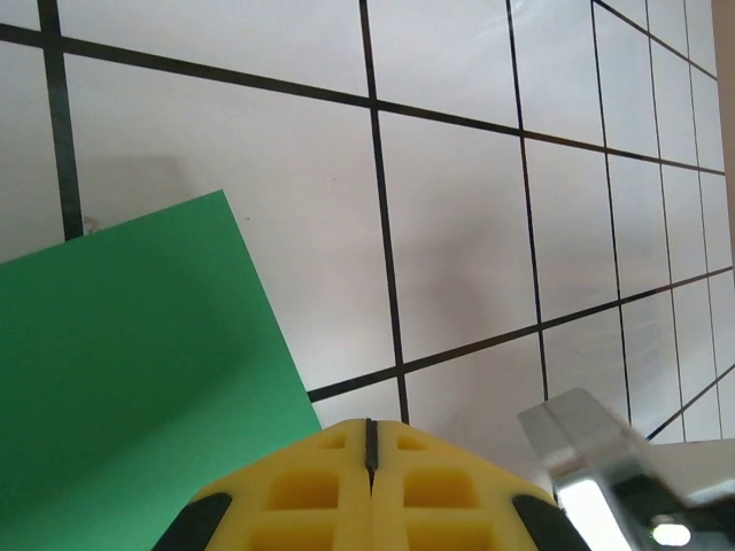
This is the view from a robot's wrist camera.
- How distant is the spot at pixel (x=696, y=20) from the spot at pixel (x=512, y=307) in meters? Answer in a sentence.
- A string stretched from the spot at pixel (x=512, y=307) to the spot at pixel (x=696, y=20) would measure 0.428 m.
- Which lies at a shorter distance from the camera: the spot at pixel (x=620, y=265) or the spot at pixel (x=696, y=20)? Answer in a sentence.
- Of the two, the spot at pixel (x=620, y=265) and the spot at pixel (x=696, y=20), the one nearest the camera is the spot at pixel (x=620, y=265).
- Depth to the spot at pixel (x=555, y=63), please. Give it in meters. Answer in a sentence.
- Looking through the camera, the spot at pixel (x=555, y=63) is about 0.258 m away.
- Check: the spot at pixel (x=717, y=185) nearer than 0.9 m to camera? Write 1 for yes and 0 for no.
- 1
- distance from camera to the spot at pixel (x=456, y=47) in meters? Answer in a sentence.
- In this image, the depth of the spot at pixel (x=456, y=47) is roughly 0.202 m.
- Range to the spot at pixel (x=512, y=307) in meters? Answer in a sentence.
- The z-distance from the camera to the spot at pixel (x=512, y=307) is 0.219 m.
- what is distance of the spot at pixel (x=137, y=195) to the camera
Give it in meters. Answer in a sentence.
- The distance between the camera and the spot at pixel (x=137, y=195) comes out to 0.116 m.
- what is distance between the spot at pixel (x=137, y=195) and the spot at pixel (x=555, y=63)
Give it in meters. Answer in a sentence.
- The spot at pixel (x=137, y=195) and the spot at pixel (x=555, y=63) are 0.242 m apart.
